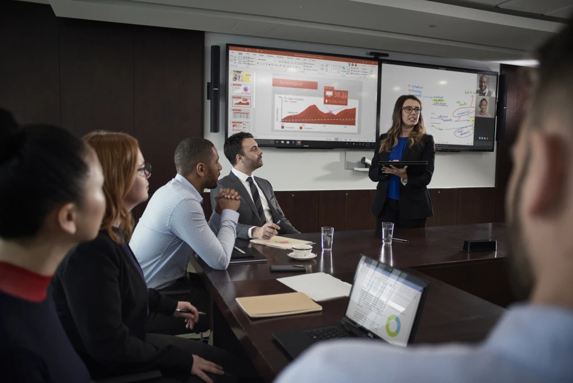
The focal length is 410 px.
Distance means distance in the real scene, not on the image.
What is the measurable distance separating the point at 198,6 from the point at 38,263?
3182 mm

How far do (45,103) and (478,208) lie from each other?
5267 mm

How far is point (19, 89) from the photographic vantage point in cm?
377

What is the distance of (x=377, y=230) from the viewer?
278 centimetres

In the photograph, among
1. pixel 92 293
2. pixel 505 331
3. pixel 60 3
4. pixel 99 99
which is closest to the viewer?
pixel 505 331

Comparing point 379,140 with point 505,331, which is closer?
point 505,331

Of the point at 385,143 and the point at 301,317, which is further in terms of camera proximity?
the point at 385,143

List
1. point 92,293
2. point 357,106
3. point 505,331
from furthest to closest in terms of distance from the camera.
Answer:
point 357,106
point 92,293
point 505,331

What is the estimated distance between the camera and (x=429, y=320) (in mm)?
1276

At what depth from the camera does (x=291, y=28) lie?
4.08 m

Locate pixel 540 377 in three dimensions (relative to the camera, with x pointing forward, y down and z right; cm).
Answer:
(30, 14, 19)

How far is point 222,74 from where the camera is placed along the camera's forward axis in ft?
14.3

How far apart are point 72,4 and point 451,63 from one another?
4357 millimetres

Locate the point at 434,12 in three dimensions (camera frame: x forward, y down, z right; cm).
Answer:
(376, -163, 135)

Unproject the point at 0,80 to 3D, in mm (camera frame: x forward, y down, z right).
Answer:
(3709, -994, -2575)

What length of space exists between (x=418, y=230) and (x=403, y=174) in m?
0.46

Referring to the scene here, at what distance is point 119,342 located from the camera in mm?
1214

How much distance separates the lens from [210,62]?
4312 mm

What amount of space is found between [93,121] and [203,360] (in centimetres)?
327

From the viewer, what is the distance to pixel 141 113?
412 centimetres

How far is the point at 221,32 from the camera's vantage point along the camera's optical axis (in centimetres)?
420

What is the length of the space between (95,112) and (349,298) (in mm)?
3605

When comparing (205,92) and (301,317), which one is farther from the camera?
(205,92)
